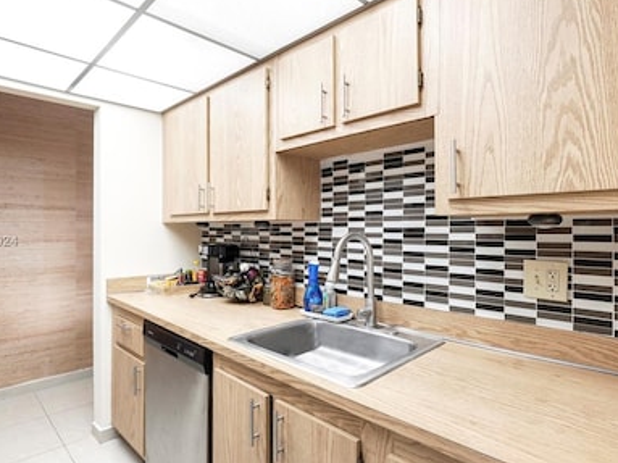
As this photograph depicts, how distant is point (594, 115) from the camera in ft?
2.65

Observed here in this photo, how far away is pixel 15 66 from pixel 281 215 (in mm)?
1449

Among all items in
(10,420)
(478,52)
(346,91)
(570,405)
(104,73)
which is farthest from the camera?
(10,420)

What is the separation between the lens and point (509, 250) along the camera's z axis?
120 cm

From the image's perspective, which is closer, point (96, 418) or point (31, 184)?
point (96, 418)

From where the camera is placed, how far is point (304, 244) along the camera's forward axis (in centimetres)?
196

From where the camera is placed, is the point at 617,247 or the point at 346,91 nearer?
the point at 617,247

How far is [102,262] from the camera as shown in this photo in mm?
2237

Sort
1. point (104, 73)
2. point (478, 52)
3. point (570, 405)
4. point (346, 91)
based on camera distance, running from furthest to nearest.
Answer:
point (104, 73) → point (346, 91) → point (478, 52) → point (570, 405)

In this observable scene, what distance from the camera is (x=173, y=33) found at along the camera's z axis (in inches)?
59.2

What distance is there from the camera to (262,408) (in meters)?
1.11

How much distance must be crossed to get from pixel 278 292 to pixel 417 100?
3.67 feet

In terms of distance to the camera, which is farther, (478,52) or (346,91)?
(346,91)

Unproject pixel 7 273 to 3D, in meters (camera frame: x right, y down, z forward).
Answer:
(-2.14, 0.31, 2.74)

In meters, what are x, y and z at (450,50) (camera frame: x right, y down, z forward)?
(0.41, -0.52, 1.05)

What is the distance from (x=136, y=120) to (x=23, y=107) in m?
1.04

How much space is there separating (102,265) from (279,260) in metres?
1.07

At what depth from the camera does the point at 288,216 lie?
1727mm

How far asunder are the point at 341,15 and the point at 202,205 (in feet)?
3.99

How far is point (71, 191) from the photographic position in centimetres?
297

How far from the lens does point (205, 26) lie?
1449 millimetres

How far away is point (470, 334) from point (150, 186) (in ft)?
6.87

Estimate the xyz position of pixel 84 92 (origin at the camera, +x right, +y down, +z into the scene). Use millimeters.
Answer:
(-1235, -766, 2136)
